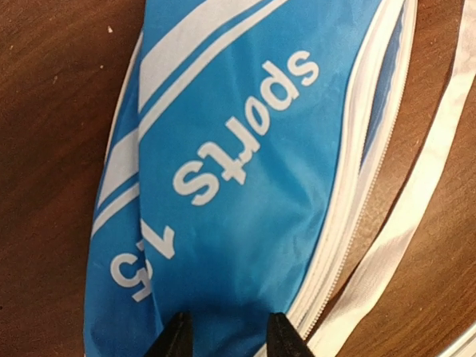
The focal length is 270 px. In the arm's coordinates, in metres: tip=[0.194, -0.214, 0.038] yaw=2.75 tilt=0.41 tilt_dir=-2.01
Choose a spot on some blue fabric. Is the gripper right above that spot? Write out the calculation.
Blue fabric: pixel (244, 186)
Spot straight below the gripper: (229, 311)
Offset right in the picture ≈ 0.006 m
Offset up in the picture ≈ 0.053 m
Picture right, in the arm's axes = (cos(yaw), sin(yaw)) = (cos(2.75), sin(2.75)) = (-0.924, 0.382)
Picture up, in the arm's axes = (-sin(yaw), cos(yaw)) = (-0.382, -0.924)
Move = offset right × picture right + offset up × picture up = 0.006 × (-0.924, 0.382) + 0.053 × (-0.382, -0.924) = (-0.026, -0.047) m
Target = tip + move = (0.194, -0.214) + (-0.026, -0.047) = (0.168, -0.261) m
Length of the move = √((-0.026)² + (-0.047)²) = 0.054 m
Lined up (within 0.02 m)? 0.054 ≥ 0.02, so no
